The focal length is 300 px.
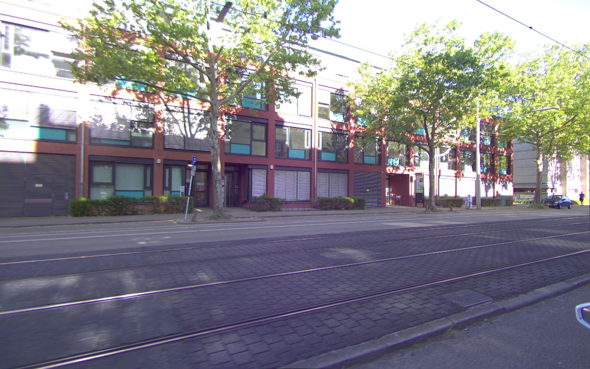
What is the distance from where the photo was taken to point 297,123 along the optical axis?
23351 millimetres

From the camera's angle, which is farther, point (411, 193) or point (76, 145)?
point (411, 193)

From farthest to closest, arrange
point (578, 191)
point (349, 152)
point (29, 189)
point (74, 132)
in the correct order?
point (578, 191)
point (349, 152)
point (74, 132)
point (29, 189)

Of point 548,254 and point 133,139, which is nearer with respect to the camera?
point 548,254

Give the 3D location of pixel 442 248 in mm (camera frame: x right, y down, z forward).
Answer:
(3348, 1364, 6983)

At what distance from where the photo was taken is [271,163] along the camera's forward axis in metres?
21.9

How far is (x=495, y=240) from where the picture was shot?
8.00m

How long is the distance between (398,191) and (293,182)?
12.7m

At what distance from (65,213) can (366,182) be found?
834 inches

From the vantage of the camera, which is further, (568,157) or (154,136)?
(568,157)

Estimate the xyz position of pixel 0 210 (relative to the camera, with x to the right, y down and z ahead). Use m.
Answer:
(-14.56, 1.12, 14.85)

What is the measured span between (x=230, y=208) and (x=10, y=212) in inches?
425

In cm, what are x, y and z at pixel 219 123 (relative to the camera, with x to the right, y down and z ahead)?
(-518, -405, 2011)

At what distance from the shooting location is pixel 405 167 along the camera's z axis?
2920 centimetres

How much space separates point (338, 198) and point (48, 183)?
17.7 metres

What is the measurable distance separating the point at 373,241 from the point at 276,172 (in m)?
15.2

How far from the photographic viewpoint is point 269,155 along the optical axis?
72.1ft

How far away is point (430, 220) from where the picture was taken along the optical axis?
1408cm

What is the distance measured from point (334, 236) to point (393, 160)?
2193 centimetres

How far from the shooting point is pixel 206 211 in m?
16.9

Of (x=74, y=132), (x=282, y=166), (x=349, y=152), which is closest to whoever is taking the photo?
(x=74, y=132)

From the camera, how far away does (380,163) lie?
27627 mm

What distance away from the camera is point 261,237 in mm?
8232
